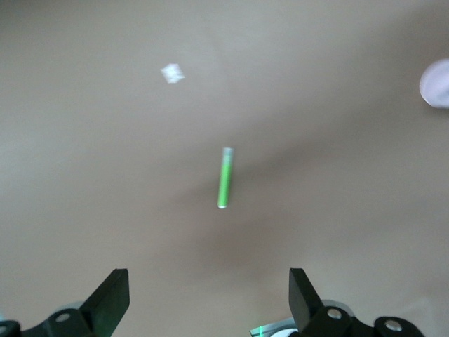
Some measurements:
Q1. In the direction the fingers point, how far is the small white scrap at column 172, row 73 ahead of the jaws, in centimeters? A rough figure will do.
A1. Around 35 centimeters.

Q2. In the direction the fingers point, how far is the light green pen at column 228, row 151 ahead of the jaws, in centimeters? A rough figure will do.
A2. Around 38 centimeters.

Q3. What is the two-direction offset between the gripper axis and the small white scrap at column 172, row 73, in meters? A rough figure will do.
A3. 0.09 meters to the left; 0.21 meters up.

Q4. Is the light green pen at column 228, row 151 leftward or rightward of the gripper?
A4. Right.

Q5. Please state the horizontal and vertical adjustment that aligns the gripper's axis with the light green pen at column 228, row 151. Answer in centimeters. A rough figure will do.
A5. 1 centimeter to the right; 7 centimeters up.

